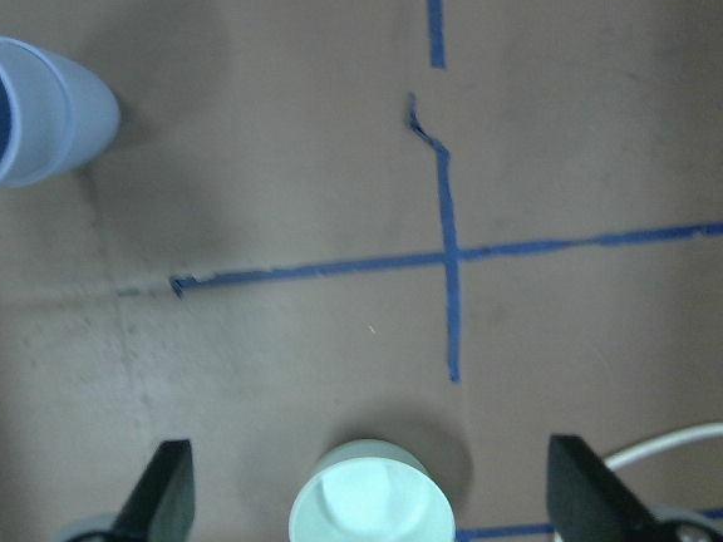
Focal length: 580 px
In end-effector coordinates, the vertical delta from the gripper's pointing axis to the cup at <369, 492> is 169 millimeters down.
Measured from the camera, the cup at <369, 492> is 460 millimeters away.
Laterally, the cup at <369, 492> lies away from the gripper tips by 23 millimeters to the right.
